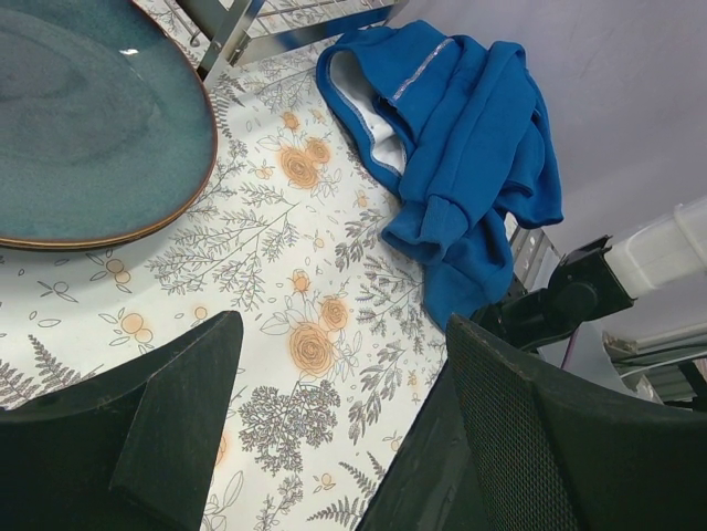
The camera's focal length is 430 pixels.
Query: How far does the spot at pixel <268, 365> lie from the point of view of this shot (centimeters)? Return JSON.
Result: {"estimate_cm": 29.9}
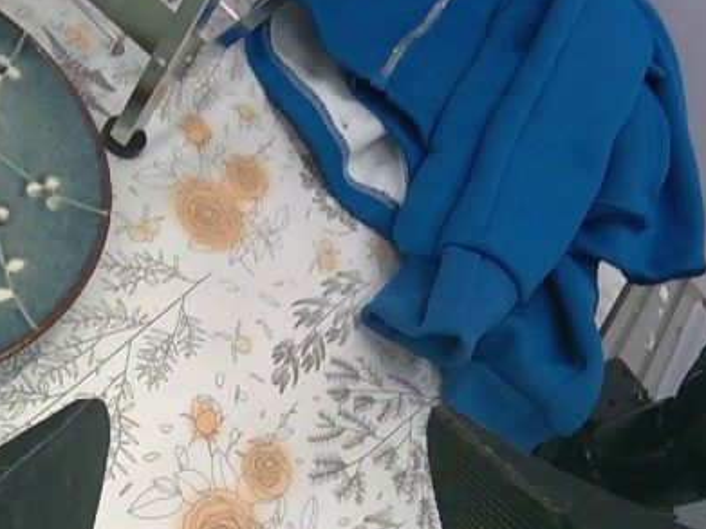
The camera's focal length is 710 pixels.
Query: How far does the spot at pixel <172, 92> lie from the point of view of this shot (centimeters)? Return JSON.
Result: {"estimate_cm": 41.1}
